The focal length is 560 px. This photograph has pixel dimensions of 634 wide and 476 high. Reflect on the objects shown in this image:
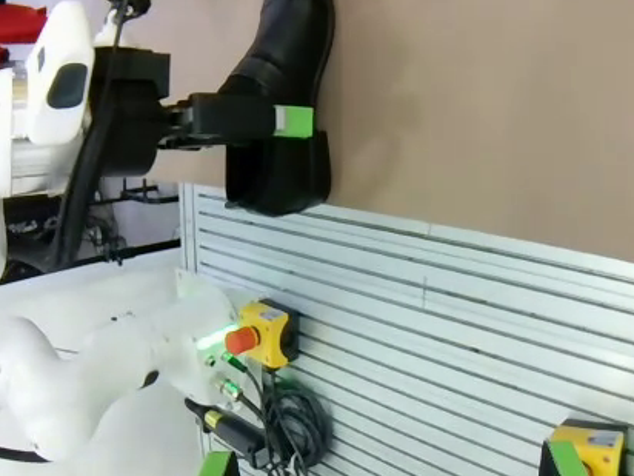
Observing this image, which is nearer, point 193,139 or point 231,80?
point 193,139

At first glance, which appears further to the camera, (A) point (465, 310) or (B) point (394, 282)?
(B) point (394, 282)

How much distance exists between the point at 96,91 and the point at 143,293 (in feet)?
2.993

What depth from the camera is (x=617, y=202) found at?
1.165 ft

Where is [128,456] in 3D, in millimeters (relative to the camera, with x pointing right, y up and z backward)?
(-598, -655, -1571)

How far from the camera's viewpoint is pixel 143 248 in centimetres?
120.6

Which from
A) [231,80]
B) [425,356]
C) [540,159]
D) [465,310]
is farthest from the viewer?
[425,356]

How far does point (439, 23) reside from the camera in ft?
1.420

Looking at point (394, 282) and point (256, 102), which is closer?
point (256, 102)

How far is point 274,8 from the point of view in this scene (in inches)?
19.65

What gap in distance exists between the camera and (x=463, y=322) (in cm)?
62.3

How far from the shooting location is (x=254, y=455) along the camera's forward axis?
928 millimetres

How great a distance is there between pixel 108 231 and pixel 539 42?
9.578ft

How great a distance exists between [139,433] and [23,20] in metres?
1.438

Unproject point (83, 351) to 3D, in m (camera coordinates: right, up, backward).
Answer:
(-0.340, -0.156, -0.750)

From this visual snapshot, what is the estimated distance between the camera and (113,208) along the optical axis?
9.580ft

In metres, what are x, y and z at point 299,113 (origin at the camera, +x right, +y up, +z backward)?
(-0.016, 0.103, -0.453)

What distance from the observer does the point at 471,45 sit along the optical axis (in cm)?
41.7

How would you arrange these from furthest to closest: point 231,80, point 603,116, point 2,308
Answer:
point 2,308 → point 231,80 → point 603,116

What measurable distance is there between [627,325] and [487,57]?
294 mm

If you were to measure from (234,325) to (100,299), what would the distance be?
397 mm

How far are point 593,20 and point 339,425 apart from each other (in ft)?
2.150

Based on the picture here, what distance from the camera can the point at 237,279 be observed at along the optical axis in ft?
3.010
